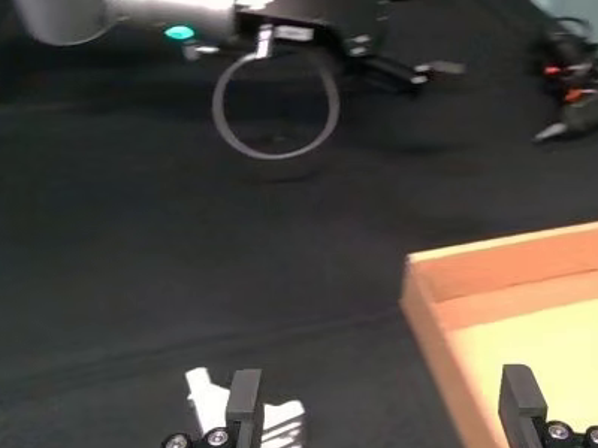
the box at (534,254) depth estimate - 34.0 centimeters
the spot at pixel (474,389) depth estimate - 26.3 centimeters
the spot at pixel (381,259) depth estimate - 37.0 centimeters
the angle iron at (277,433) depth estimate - 26.1 centimeters
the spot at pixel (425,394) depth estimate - 30.2 centimeters
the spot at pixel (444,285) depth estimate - 33.6 centimeters
